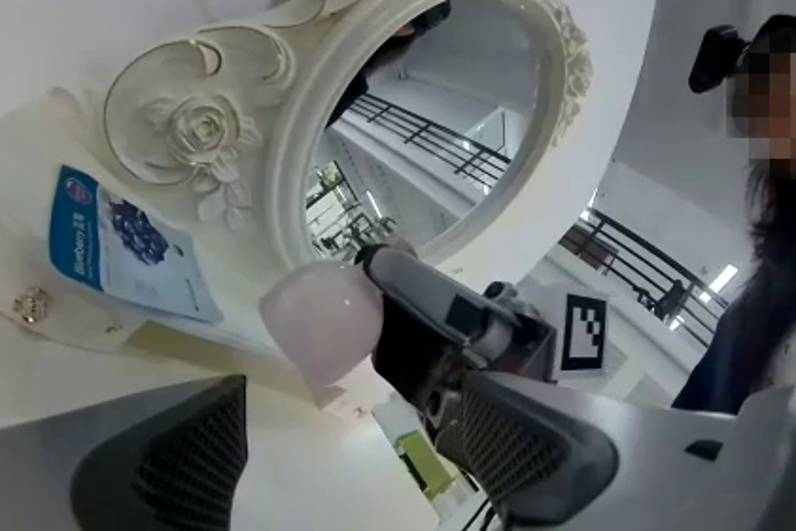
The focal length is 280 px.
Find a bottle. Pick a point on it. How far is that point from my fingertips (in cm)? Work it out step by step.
Where the fingertips would meet: at (390, 365), depth: about 11.0 cm
Bottle: at (320, 325), depth: about 15.8 cm
Ahead = object depth - fingertip depth = 15.8 - 11.0 = 4.8 cm
Right of the fingertips: about -3.7 cm
Down from the fingertips: about -0.1 cm
Distance = sqrt(ahead^2 + right^2 + down^2) = sqrt(4.8^2 + (-3.7)^2 + (-0.1)^2) = 6.1 cm
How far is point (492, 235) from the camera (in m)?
0.640
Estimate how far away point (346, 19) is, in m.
0.234
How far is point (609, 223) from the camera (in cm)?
290.8
